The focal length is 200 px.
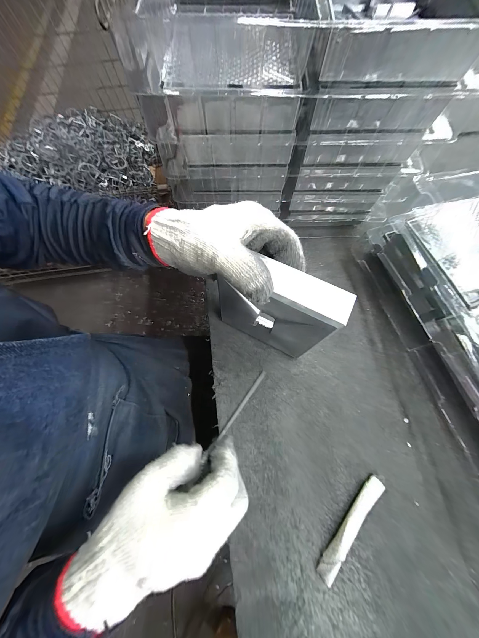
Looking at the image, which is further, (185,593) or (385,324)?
(185,593)

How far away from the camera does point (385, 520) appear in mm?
242

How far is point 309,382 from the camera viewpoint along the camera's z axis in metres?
0.292

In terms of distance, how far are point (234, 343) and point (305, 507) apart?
0.723ft

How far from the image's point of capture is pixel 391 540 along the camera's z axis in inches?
9.33

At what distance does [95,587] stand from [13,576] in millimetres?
58

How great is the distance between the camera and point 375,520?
9.50 inches

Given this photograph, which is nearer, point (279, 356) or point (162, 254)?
point (162, 254)

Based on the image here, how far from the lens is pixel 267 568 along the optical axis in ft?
0.757

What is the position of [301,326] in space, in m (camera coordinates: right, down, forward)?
(0.064, 0.008, 0.211)

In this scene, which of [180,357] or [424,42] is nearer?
[424,42]

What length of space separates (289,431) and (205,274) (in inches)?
9.04

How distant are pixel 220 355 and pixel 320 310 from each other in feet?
0.561

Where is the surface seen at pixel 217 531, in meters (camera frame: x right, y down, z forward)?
(-0.019, 0.187, 0.179)

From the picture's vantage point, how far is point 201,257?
0.179m

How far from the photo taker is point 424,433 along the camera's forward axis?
0.270 metres

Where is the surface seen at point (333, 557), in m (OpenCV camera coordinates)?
(0.103, 0.260, 0.223)

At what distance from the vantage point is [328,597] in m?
0.222

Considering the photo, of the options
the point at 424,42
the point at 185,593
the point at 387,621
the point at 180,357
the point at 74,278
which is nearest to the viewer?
the point at 424,42

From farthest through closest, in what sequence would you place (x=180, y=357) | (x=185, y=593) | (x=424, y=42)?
(x=185, y=593), (x=180, y=357), (x=424, y=42)

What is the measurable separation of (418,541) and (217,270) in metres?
0.381

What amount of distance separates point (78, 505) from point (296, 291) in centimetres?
34.1

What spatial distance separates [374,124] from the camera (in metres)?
0.228
